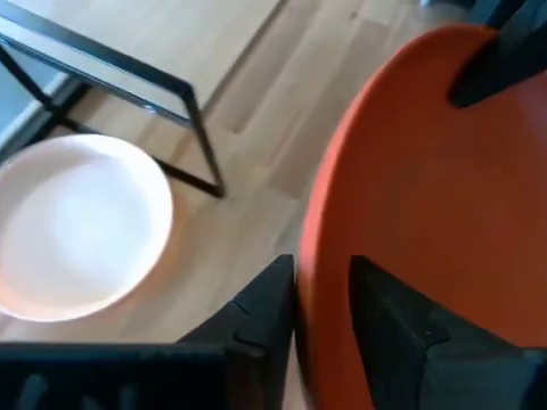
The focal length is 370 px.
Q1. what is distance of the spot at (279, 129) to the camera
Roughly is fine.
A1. 43 cm.

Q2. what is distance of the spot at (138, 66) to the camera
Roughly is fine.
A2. 22 cm.

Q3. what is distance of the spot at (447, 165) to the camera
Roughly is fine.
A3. 15 cm.

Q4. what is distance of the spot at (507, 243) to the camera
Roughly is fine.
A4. 16 cm.

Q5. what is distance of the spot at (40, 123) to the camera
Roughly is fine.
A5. 41 cm.

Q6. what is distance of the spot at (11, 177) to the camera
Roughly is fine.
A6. 38 cm.

